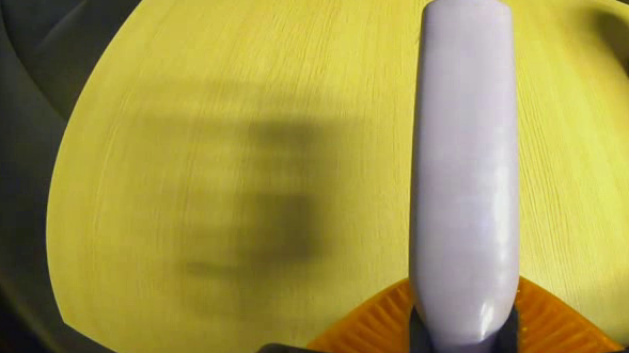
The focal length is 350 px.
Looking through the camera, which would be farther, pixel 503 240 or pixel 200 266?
pixel 200 266

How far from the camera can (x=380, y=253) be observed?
28.2 cm

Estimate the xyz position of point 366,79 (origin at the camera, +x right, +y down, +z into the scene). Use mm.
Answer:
(52, -116, 347)

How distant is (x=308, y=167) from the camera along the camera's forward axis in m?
0.31

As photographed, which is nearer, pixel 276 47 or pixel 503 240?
pixel 503 240

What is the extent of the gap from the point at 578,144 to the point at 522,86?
108 millimetres

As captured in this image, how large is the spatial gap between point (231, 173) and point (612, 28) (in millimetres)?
674

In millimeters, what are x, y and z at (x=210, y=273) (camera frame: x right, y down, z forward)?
(-98, 95, 283)

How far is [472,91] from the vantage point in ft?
0.34

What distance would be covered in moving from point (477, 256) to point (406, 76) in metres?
0.30

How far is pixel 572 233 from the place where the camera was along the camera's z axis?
0.27 meters

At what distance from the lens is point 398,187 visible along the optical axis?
30.3cm

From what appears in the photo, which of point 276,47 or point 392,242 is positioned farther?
point 276,47

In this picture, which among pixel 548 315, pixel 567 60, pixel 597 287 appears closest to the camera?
pixel 548 315

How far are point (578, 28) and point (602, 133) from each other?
24.2 cm

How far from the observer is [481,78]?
0.10m

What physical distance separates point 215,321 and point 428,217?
0.25 meters

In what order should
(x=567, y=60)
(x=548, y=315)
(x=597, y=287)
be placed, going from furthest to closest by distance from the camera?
1. (x=567, y=60)
2. (x=597, y=287)
3. (x=548, y=315)

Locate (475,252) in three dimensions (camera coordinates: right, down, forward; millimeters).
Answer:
(48, 29, 97)

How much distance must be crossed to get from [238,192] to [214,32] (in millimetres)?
224

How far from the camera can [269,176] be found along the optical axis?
313 millimetres

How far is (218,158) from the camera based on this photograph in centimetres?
32.1

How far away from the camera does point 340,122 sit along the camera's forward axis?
0.33 m
